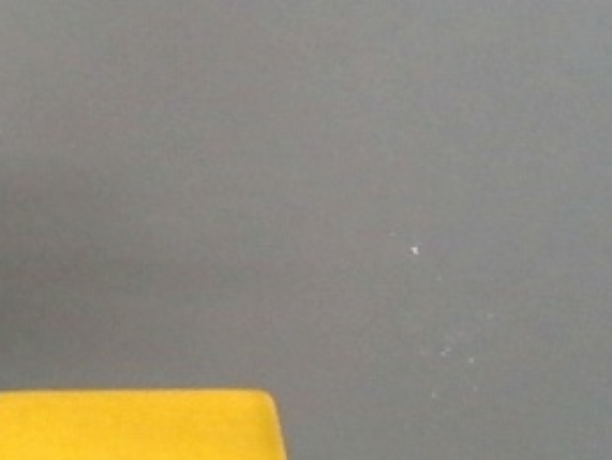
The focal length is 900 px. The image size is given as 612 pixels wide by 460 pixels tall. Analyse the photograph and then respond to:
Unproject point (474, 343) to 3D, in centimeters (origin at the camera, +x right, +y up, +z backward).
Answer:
(10.6, -7.2, -60.0)

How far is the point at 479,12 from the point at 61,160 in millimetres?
264

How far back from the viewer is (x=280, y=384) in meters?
0.597

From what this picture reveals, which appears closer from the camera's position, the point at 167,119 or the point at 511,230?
the point at 167,119

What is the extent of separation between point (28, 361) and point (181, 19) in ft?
0.804

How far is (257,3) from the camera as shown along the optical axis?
52.3cm

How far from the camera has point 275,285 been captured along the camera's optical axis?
1.890 feet

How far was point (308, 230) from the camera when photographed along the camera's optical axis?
567 mm

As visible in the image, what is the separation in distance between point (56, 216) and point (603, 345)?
360mm

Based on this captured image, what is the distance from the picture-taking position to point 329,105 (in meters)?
0.545

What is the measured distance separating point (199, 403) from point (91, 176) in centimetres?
42.0

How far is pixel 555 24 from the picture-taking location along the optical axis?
0.544 meters

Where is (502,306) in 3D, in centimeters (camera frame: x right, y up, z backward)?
(12.2, -4.8, -59.4)

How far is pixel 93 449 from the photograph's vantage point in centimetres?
12.9

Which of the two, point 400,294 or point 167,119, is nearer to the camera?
point 167,119

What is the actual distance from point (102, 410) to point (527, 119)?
460 millimetres

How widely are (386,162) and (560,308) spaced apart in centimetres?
14.8

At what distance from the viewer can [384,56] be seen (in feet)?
1.771

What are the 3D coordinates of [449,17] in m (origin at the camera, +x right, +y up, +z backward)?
(0.082, 0.124, -0.537)

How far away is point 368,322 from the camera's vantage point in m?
0.589
